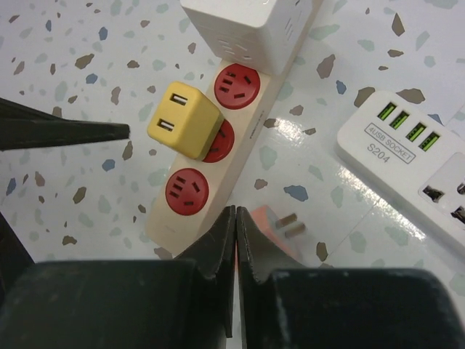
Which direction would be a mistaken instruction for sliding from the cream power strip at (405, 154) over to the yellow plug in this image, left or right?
Right
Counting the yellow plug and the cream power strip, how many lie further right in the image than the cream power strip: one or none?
None
